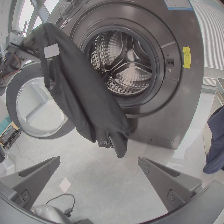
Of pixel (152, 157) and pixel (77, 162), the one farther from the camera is pixel (77, 162).
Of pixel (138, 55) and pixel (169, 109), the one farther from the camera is pixel (138, 55).
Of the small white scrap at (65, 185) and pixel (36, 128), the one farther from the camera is the small white scrap at (65, 185).
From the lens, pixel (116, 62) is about 55 cm away.
